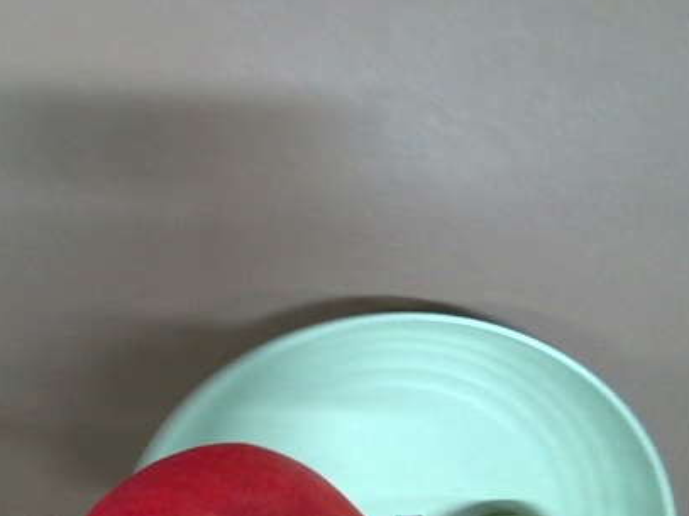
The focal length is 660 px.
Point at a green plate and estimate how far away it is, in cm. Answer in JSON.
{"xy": [434, 417], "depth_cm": 27.2}
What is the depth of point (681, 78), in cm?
24.5
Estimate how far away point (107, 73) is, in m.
0.247
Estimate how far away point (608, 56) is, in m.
0.243
